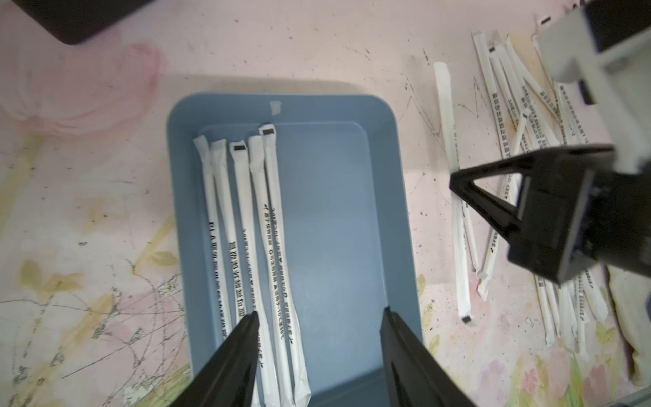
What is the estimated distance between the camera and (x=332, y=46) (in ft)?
0.791

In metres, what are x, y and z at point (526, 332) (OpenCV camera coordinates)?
(0.269, 0.163, 0.298)

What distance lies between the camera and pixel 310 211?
0.716 feet

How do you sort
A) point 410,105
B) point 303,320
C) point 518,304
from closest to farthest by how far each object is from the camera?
point 303,320
point 410,105
point 518,304

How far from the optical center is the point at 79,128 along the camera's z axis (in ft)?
0.570

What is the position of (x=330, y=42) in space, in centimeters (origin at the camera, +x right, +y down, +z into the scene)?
(0.9, -15.5, 24.1)

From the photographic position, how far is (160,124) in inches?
7.47

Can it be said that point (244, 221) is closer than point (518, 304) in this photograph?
Yes

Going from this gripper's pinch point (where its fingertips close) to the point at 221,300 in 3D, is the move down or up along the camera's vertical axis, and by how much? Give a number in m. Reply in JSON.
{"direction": "down", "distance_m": 0.029}

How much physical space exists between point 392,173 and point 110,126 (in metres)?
0.238

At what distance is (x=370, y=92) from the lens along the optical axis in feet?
0.819

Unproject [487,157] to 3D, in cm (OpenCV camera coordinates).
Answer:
(21.5, -5.1, 29.5)

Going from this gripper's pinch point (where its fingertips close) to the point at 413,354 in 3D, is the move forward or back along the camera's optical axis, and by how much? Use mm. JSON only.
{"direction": "back", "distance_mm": 23}

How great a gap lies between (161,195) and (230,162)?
60mm

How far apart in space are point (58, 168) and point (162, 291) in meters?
0.115

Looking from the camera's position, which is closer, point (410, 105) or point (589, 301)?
point (410, 105)

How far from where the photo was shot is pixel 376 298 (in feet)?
0.764

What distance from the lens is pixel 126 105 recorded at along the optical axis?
18.4 cm

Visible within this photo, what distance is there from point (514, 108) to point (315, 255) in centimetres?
33.6

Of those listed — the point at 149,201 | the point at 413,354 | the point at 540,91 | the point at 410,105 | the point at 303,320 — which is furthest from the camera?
the point at 540,91

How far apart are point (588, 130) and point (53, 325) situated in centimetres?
67.2

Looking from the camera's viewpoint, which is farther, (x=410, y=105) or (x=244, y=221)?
(x=410, y=105)

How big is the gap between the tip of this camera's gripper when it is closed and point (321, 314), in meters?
0.130

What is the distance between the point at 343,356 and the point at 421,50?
0.331 m

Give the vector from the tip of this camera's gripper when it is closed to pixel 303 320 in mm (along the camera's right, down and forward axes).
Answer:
(-17, 54, 114)

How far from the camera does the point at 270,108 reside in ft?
0.628

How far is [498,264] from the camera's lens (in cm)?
29.1
